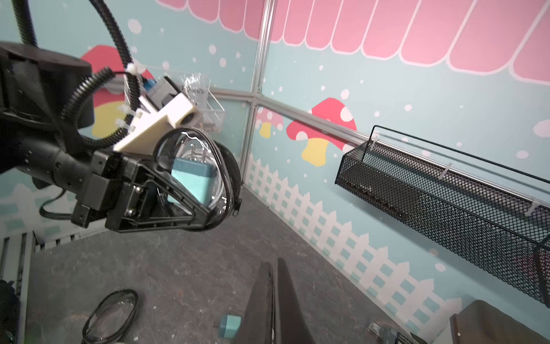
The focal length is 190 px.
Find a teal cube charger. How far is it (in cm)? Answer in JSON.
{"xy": [192, 172], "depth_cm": 19.5}
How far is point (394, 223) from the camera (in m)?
0.570
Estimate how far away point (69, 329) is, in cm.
39.4
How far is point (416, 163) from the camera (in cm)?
48.5
